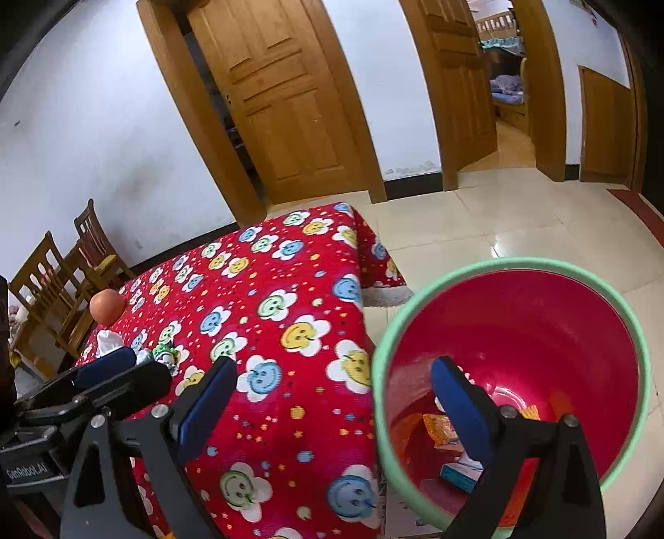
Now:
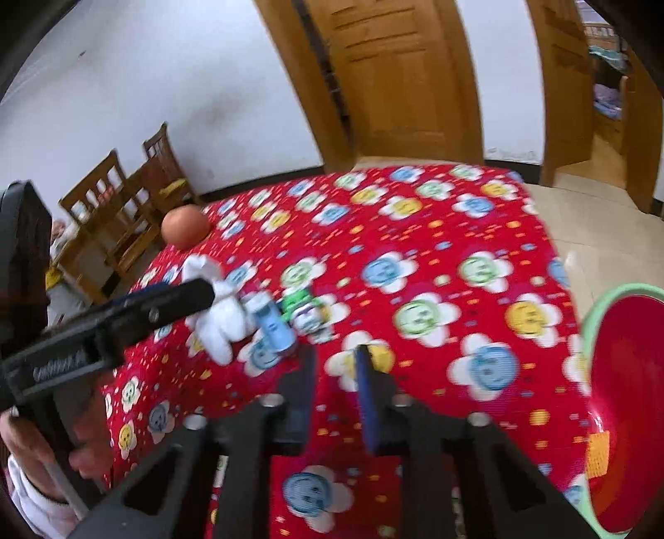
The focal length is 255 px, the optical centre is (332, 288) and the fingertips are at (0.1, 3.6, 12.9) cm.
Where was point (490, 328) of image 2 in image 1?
[265, 349]
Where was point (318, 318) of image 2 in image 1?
[169, 361]
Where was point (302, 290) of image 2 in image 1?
[164, 344]
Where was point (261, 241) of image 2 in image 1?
[152, 312]
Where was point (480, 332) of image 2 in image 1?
[258, 354]
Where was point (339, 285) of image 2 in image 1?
[187, 337]
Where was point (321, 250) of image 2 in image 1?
[181, 313]
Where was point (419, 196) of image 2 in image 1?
[251, 253]
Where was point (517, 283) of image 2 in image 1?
[299, 308]
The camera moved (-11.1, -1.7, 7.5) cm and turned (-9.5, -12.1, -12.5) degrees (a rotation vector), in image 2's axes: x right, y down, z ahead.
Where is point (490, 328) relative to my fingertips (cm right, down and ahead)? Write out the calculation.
In image 1: (265, 349)
Lens distortion: too large to triangulate
Depth by eye ≈ 13.2 cm
Right of the camera ≈ 9.5 cm
Down from the camera ≈ 2.4 cm
Offset = (right, down, depth) - fingertips = (9.5, 2.4, 13.2) - (0.1, 3.6, 12.9) = (9.4, -1.2, 0.3) cm
Between the fingers? no
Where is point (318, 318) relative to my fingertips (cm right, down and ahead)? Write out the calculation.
In image 1: (169, 361)
Lens distortion: too large to triangulate
Depth by eye ≈ 16.4 cm
Right of the camera = (x - centre x) * depth / focal length = (318 - 332) * 16.4 / 255 = -0.9 cm
Down from the camera = (y - centre y) * depth / focal length = (318 - 288) * 16.4 / 255 = 1.9 cm
Offset = (right, down, depth) - fingertips = (-0.9, 1.9, 16.4) - (0.1, 3.6, 12.9) = (-1.0, -1.7, 3.5) cm
Between the fingers? no
